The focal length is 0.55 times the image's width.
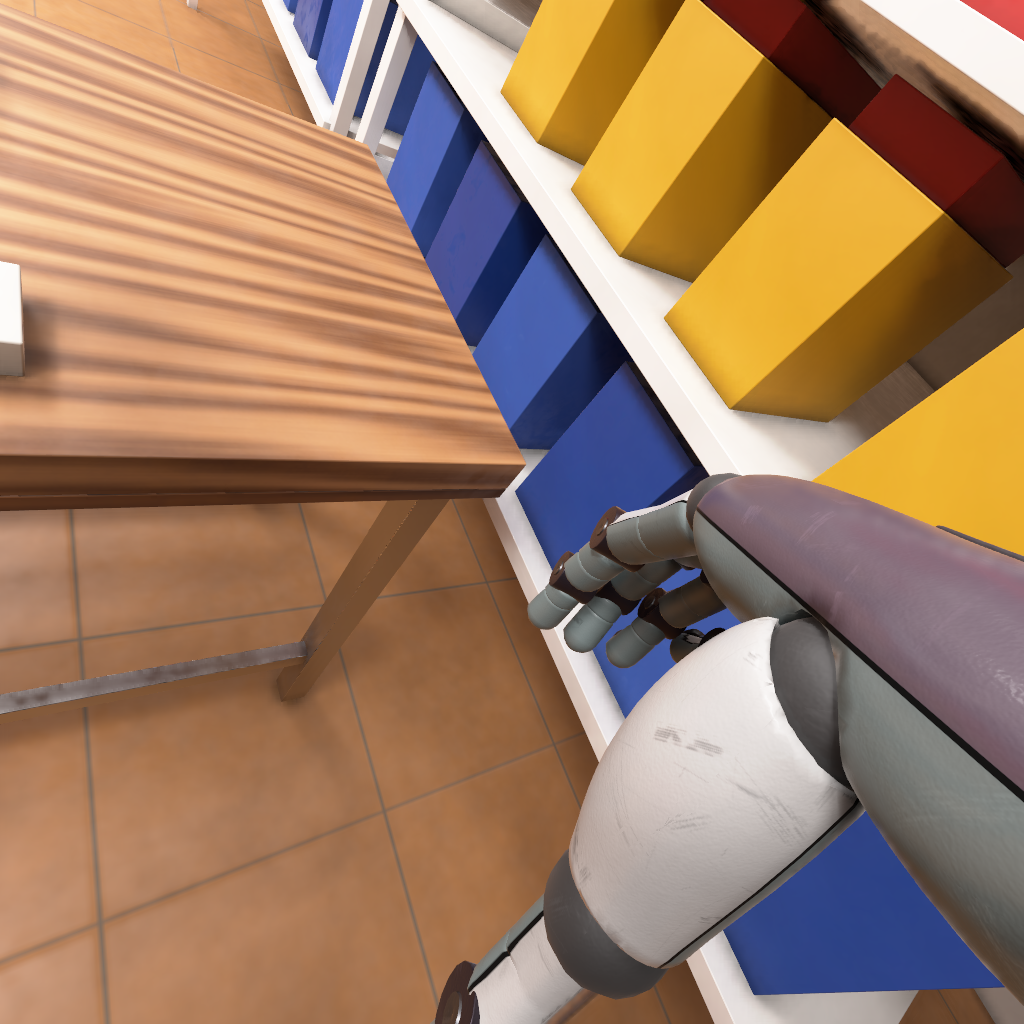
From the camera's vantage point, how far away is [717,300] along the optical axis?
0.78m

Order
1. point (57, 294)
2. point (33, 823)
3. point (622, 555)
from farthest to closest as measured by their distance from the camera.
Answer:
point (33, 823) > point (57, 294) > point (622, 555)

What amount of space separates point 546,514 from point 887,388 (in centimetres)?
93.2

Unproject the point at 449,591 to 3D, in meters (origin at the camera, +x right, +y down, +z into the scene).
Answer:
(-0.174, 0.221, 1.614)

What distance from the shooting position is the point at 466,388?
2.395 feet

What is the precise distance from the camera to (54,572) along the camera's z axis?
1145 millimetres

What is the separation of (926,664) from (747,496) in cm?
5.1

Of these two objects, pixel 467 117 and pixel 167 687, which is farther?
pixel 467 117

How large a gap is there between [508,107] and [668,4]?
306 millimetres

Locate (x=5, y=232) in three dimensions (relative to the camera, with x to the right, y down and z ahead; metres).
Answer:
(-0.446, -0.246, 0.511)

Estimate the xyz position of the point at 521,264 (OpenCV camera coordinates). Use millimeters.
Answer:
(19, -493, 1156)

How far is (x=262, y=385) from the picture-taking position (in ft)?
1.84

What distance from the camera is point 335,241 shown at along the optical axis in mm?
772

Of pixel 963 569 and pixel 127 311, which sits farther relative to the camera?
pixel 127 311

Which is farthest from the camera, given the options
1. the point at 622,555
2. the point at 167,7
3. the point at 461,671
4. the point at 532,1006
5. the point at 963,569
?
the point at 167,7

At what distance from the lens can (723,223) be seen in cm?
93.4

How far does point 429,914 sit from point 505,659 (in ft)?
1.99

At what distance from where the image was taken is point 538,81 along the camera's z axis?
40.65 inches

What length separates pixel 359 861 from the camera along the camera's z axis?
3.688ft

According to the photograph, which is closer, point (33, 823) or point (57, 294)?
point (57, 294)

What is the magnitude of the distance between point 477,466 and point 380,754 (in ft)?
2.85

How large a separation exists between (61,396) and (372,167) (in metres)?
0.71

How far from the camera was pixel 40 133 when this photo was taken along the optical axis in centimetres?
60.5
